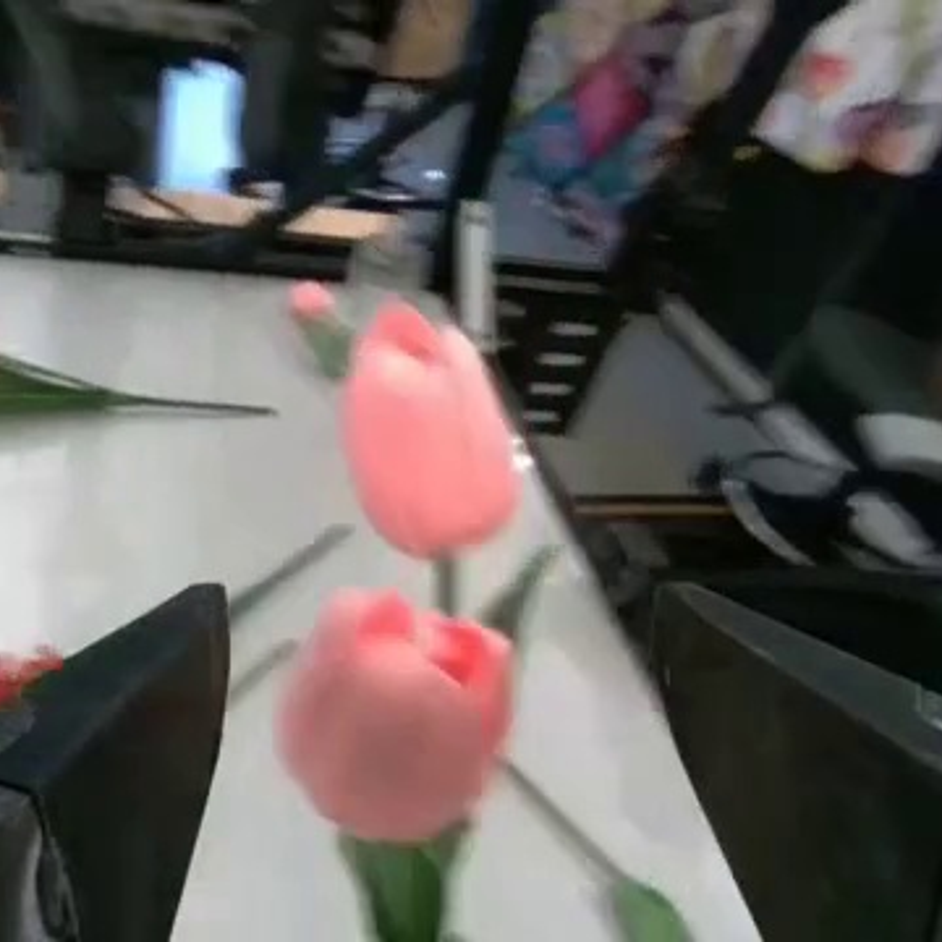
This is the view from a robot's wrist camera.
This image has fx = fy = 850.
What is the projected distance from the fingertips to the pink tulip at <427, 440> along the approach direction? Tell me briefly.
Around 2.0 inches forward.

